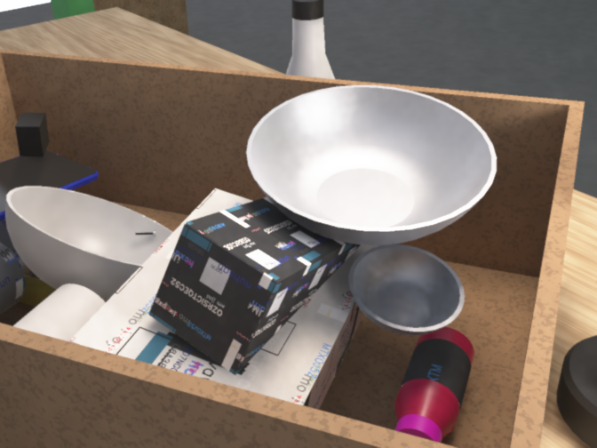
Depth-wise, the bowl at <370, 163> or the block at <32, 134>: which comes first?
The bowl
How far from the camera would you say the bottle at <434, 385> is?
19.1 inches
How far is the spot at pixel <273, 142> from where the picture was taken?
21.4 inches
Say whether the spot at pixel <183, 291> sits closer to the lens than the spot at pixel <563, 442> does. Reply YES or NO.
YES
Say whether the spot at pixel <52, 46> sits closer to the lens than the spot at pixel <379, 397> does. Reply YES or NO.
NO
